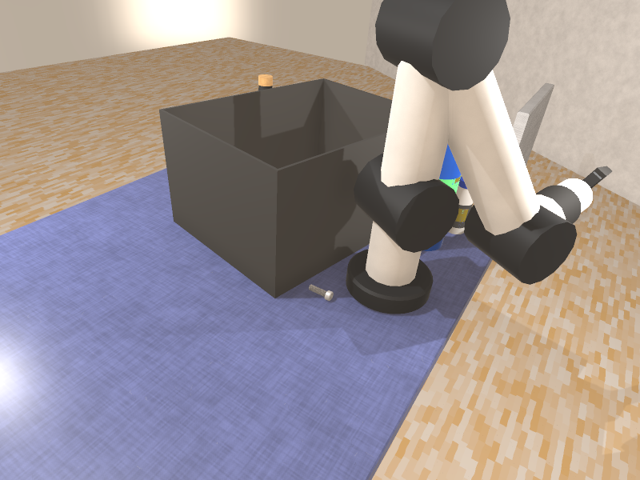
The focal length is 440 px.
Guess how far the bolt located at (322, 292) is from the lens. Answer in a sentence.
The depth of the bolt located at (322, 292) is 70.6 centimetres.

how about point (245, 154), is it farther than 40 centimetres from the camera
yep

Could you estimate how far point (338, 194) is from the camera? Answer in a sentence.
Point (338, 194) lies at roughly 70.5 centimetres from the camera.

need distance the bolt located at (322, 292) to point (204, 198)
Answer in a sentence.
A straight line from the bolt located at (322, 292) to point (204, 198) would be 25.2 centimetres long.

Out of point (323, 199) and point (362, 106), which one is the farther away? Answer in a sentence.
Of point (323, 199) and point (362, 106), the more remote from the camera is point (362, 106).

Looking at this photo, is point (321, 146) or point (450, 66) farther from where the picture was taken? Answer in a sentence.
Looking at point (321, 146) and point (450, 66), the one further back is point (321, 146).

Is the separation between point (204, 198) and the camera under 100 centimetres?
yep

